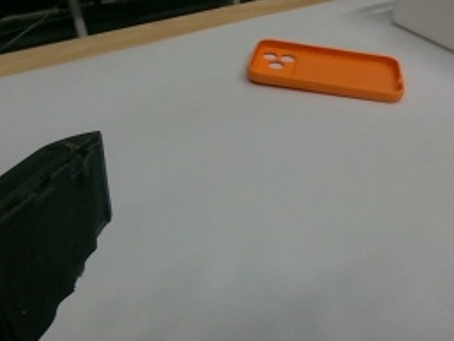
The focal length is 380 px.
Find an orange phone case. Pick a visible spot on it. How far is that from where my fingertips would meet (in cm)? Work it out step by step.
Where the fingertips would meet: at (296, 156), depth: about 11.2 cm
Orange phone case: at (294, 66), depth: about 39.9 cm
Ahead = object depth - fingertip depth = 39.9 - 11.2 = 28.7 cm
Right of the fingertips: about 2.5 cm
Down from the fingertips: about -7.7 cm
Straight-line distance = sqrt(ahead^2 + right^2 + down^2) = sqrt(28.7^2 + 2.5^2 + (-7.7)^2) = 29.8 cm
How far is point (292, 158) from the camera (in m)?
0.294
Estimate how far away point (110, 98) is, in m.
0.345
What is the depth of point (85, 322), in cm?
19.3
